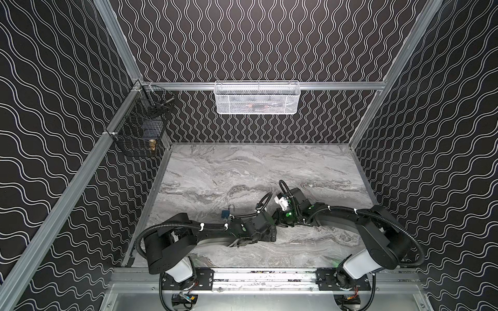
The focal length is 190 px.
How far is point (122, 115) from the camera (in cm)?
78.0
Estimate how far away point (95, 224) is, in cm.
68.8
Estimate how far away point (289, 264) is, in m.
0.79
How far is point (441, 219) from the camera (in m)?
0.66
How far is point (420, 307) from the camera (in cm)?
70.8
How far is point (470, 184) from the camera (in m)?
0.57
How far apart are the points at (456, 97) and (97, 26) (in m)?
1.24
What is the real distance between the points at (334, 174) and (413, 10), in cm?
74.3
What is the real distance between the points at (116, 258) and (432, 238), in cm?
121.9
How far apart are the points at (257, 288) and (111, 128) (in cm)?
82.5
